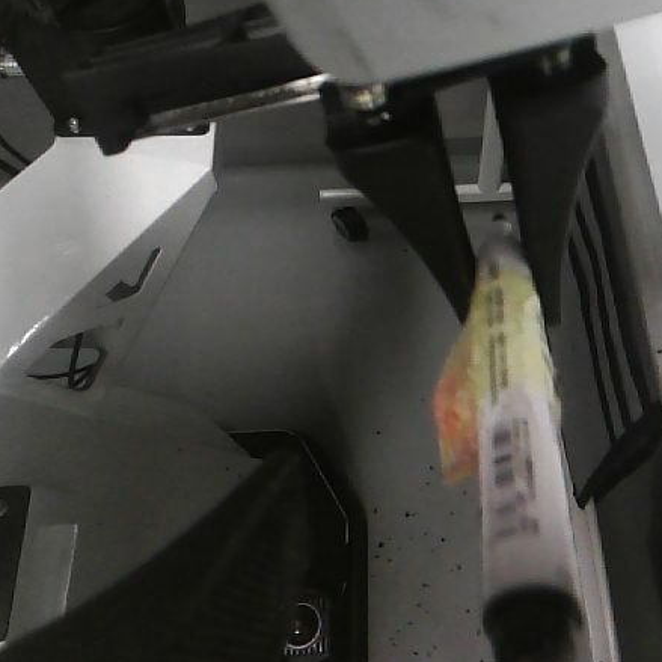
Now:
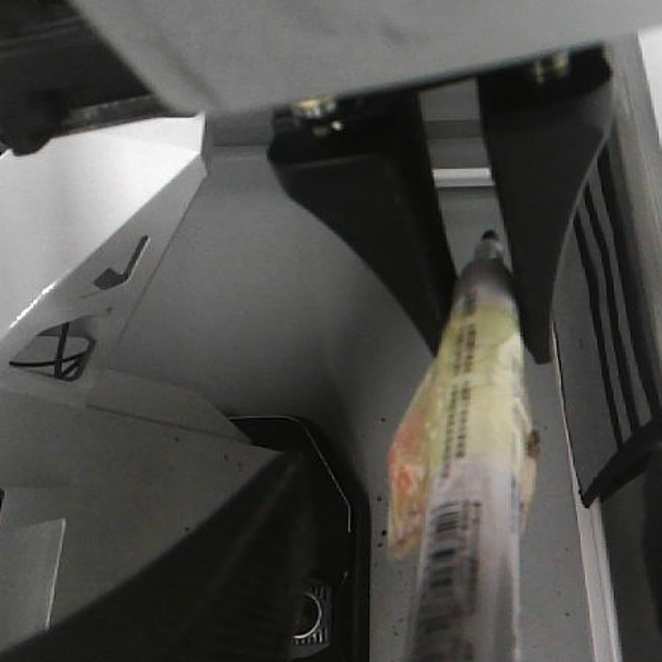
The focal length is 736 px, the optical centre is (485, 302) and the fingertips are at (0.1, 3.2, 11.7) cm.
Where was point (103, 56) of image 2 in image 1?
[187, 65]
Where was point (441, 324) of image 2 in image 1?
[468, 291]
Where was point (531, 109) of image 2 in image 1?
[541, 97]
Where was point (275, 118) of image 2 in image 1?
[326, 115]
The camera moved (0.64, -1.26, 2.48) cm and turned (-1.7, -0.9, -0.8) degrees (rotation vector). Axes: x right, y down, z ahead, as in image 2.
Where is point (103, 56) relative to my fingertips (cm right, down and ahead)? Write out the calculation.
Match in image 1: (187, 65)
Lens distortion: small
Without the rotation = (187, 65) rotated by (1.7, 0.9, 0.8) degrees = (201, 38)
Shift in x = 201 - 103 = 98 px
Pixels from centre = 201 - 485 = -284 px
Depth = (focal length · move right - pixels from centre · move ahead) / shift = (736 · 0.64 - (-284) · 2.48) / 98 = (471.04 - (-704.32)) / 98 = 1175.36 / 98 = 12.0 cm
Right of the camera = (x - centre x) · depth / focal length = (103 - 485) · 12.0 / 736 = -6.2 cm
Down from the camera = (y - centre y) · depth / focal length = (56 - 302) · 12.0 / 736 = -4.0 cm
From the fingertips = (right, down, depth) - fingertips = (-6.2, -4.0, 12.0) - (0.1, 3.2, 11.7) = (-6.3, -7.2, 0.3) cm
Is that point where the fingertips would close? no
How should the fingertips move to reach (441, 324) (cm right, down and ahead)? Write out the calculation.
Match in image 1: (468, 291)
Lens distortion: small
Without the rotation = (468, 291) rotated by (1.7, 0.9, 0.8) degrees = (480, 269)
Shift in y = 269 - 324 = -55 px
Pixels from centre = 269 - 302 = -33 px
Depth = (focal length · move down - pixels from centre · move ahead) / shift = (736 · (-1.26) - (-33) · 2.48) / (-55) = (-927.36 - (-81.84)) / (-55) = -845.52 / (-55) = 15.4 cm
Right of the camera = (x - centre x) · depth / focal length = (441 - 485) · 15.4 / 736 = -0.9 cm
Down from the camera = (y - centre y) · depth / focal length = (324 - 302) · 15.4 / 736 = 0.5 cm
From the fingertips = (right, down, depth) - fingertips = (-0.9, 0.5, 15.4) - (0.1, 3.2, 11.7) = (-1.0, -2.7, 3.7) cm
Is that point where the fingertips would close? no
